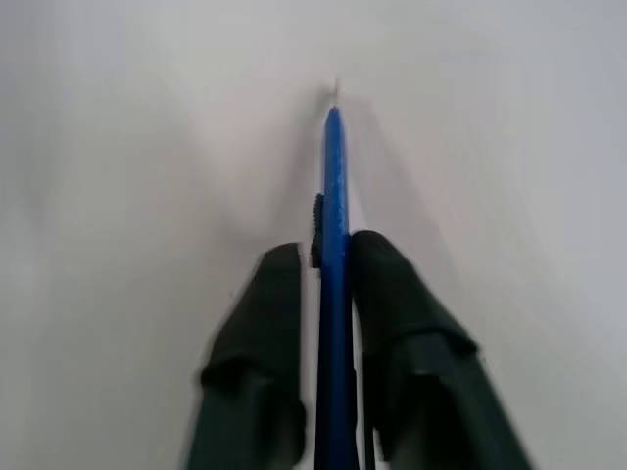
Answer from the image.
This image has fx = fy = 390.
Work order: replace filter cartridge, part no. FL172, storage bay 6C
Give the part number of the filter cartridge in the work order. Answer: The part number is FL172.
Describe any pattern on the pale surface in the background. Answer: The pale surface is plain, with only soft shadows on it.
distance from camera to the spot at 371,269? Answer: Approximately 7.6 cm.
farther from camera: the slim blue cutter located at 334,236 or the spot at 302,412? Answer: the slim blue cutter located at 334,236
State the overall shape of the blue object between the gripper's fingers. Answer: Long and thin, narrowing at the tip
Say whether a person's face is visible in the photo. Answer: No, there isn't one.
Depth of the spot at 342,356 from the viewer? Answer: Looks like 7.3 cm.
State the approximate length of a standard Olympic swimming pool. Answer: A standard Olympic swimming pool is 50 metres long.
